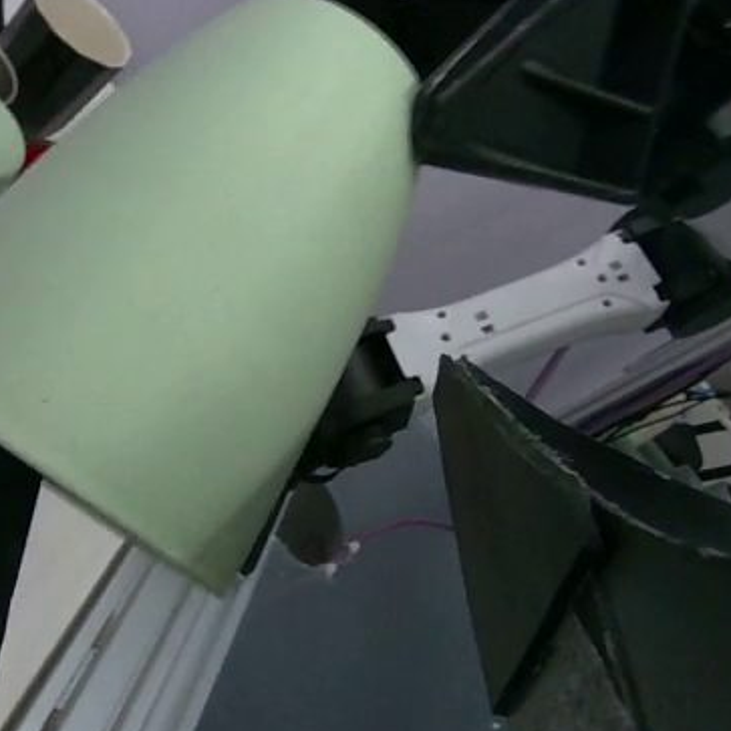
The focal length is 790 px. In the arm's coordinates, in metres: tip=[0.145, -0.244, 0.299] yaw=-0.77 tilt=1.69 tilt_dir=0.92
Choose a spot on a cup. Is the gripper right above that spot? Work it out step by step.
Cup: at (170, 295)
Spot straight below the gripper: left of the image
Offset right in the image ≈ -0.030 m (as if seen from straight overhead; perspective puts the point's pixel right of the landing spot)
Offset up in the image ≈ -0.007 m
Image right, in the arm's axes = (cos(yaw), sin(yaw)) = (cos(-0.77), sin(-0.77)) = (0.718, -0.696)
Image up, in the arm's axes = (-sin(yaw), cos(yaw)) = (0.696, 0.718)
Move = offset right × image right + offset up × image up = -0.030 × (0.718, -0.696) + (-0.007) × (0.696, 0.718) = (-0.026, 0.016) m
Target = tip + move = (0.145, -0.244) + (-0.026, 0.016) = (0.119, -0.228) m
Distance to move = √((-0.026)² + 0.016²) = 0.031 m
Lined up (within 0.02 m)? 0.031 ≥ 0.02, so no
